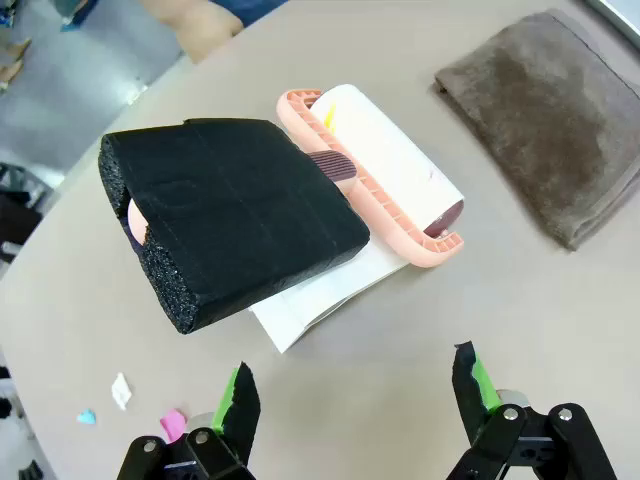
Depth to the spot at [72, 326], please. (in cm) 28.4 cm
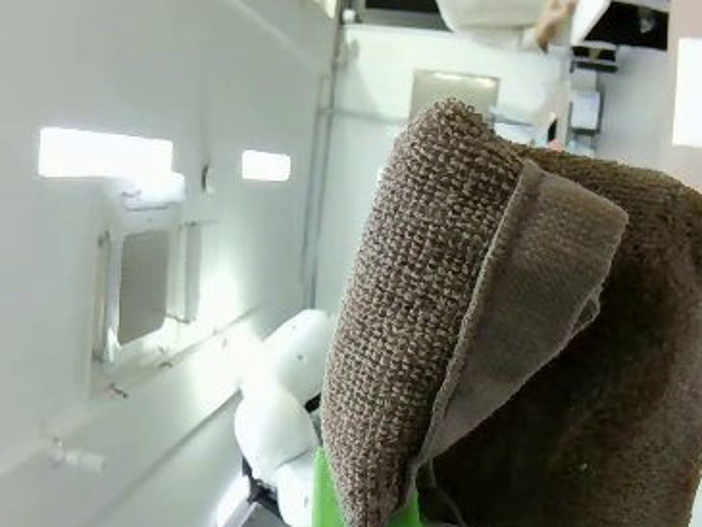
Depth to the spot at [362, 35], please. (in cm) 560.6 cm
